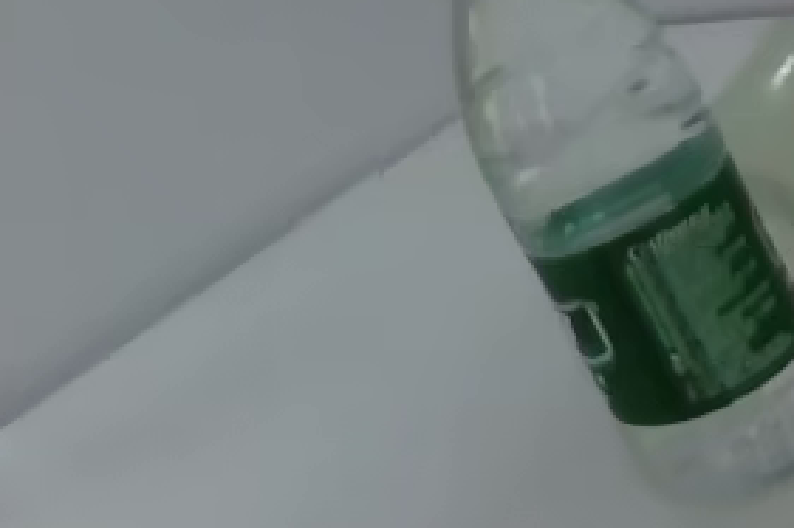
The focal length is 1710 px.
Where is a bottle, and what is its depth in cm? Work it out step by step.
Location: (600, 156)
Edge pixels: (512, 226), (712, 126)
Span in pixels = sqrt((712 - 512)^2 + (226 - 126)^2) = 224 px
Physical span ≈ 5.6 cm
Depth = focal length * physical span / span in pixels = 1710 * 5.6 / 224 = 42.8 cm
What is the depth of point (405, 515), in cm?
54.0
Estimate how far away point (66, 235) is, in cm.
87.7
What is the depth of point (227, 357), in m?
0.78
